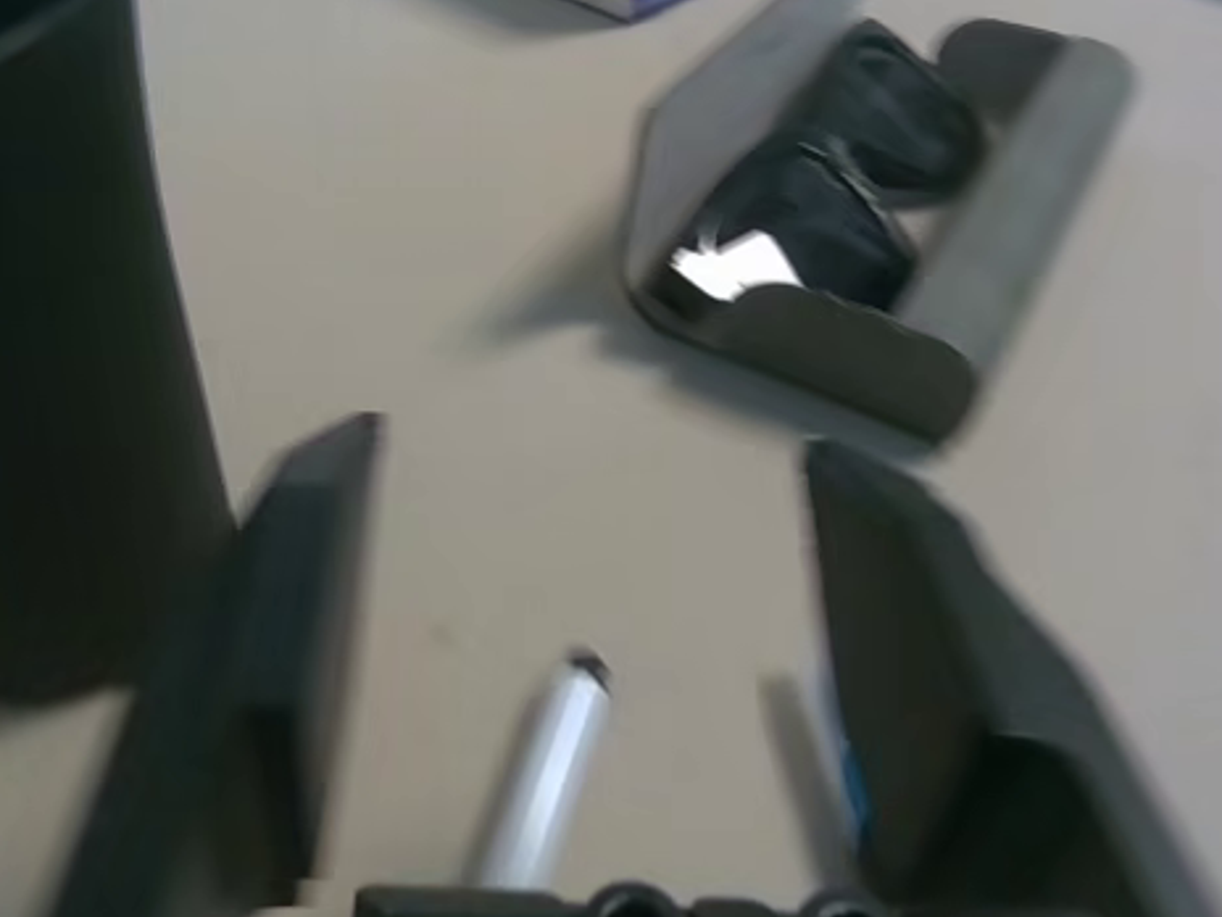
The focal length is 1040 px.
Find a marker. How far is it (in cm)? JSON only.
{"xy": [541, 791], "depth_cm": 17.7}
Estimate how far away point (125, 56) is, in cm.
13.9
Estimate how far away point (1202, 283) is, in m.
0.272
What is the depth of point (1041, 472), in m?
0.229
